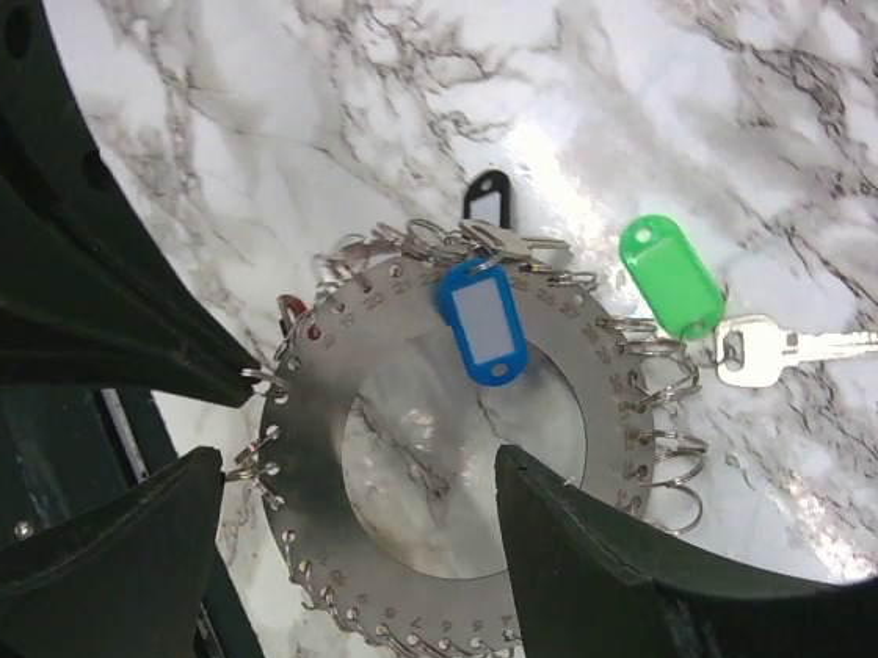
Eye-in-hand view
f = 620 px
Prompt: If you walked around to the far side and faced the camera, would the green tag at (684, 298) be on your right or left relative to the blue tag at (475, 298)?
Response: left

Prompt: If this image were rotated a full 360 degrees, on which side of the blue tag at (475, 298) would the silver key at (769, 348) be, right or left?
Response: right

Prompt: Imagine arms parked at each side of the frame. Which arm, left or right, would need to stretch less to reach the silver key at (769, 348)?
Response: right

